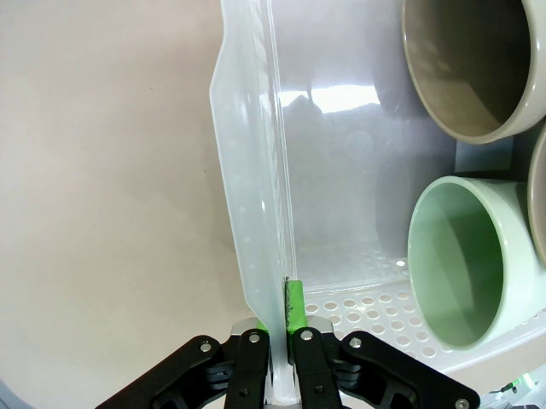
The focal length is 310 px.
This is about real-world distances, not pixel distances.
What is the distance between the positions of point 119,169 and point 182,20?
0.295 ft

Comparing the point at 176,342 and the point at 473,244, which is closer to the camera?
the point at 473,244

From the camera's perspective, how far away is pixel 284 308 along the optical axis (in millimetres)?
116

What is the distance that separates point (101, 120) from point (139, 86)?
3.0 cm

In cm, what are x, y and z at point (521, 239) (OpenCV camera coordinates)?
(10.4, 1.3, 9.9)

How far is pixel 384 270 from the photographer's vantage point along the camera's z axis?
7.83 inches

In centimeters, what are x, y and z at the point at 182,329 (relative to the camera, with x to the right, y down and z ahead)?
(-6.5, 8.7, 20.6)

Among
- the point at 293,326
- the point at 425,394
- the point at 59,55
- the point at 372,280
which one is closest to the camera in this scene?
the point at 425,394

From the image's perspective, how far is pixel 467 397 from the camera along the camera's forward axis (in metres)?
0.061

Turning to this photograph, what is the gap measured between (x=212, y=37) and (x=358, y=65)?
0.257 feet

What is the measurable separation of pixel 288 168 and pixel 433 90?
0.308ft

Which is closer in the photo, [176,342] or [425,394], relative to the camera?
[425,394]

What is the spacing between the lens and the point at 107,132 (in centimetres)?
15.3

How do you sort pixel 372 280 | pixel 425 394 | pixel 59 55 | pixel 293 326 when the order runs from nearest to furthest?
pixel 425 394 < pixel 293 326 < pixel 59 55 < pixel 372 280

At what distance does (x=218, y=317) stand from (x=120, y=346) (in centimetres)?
9.7

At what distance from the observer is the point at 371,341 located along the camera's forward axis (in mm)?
91

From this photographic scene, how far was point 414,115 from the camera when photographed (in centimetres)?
16.2

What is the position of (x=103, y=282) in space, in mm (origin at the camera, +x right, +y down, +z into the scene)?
(-119, 52, 192)

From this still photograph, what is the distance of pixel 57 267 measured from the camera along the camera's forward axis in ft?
0.616

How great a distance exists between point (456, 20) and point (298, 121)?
4.51 inches

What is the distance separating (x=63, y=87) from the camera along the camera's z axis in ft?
0.463

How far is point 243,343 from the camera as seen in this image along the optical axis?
0.094 meters
